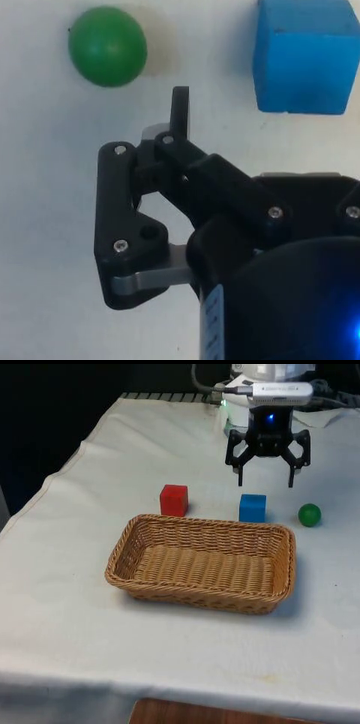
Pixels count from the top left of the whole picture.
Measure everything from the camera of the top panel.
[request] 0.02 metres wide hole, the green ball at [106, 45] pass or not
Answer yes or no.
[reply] no
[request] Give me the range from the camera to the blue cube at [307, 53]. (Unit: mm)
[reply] about 270 millimetres
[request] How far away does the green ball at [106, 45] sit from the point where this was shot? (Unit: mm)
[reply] about 280 millimetres
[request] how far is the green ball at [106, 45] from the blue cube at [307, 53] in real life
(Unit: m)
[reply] about 0.106 metres
